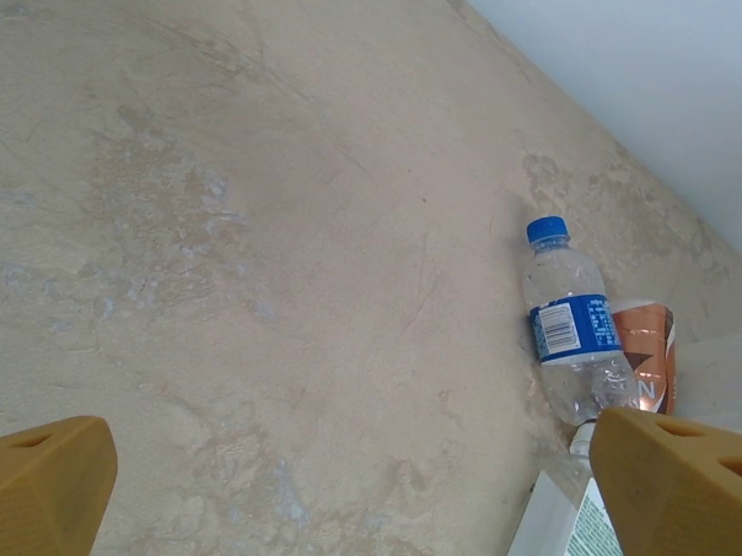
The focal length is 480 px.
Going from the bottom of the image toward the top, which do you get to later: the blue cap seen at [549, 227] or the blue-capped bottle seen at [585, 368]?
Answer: the blue cap
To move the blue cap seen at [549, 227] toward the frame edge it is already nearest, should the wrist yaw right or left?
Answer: left
